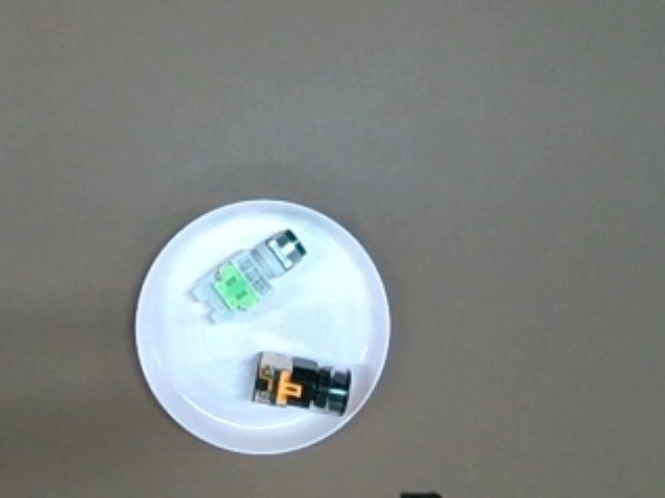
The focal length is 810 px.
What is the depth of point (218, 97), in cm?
59.8
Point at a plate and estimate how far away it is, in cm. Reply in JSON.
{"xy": [327, 312], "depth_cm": 59.8}
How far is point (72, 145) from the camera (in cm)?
59.4
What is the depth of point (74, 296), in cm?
59.5
